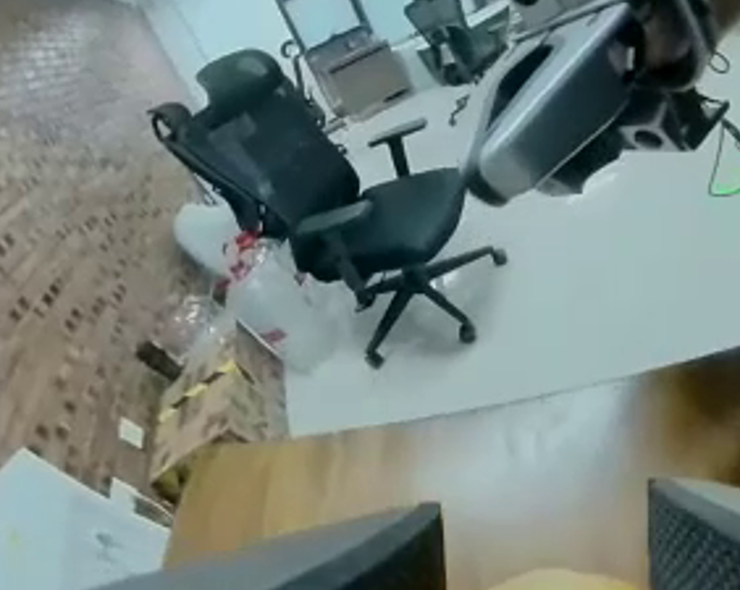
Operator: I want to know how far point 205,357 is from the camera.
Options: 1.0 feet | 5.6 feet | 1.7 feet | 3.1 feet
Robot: 5.6 feet
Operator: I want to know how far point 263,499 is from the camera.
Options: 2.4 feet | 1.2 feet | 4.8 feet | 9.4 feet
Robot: 1.2 feet
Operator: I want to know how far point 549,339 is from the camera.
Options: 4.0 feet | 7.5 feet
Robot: 4.0 feet
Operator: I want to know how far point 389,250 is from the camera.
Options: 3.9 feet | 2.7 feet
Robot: 3.9 feet
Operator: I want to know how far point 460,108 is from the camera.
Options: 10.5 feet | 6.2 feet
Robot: 10.5 feet
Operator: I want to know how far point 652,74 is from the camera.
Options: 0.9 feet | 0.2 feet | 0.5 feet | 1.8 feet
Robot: 0.5 feet
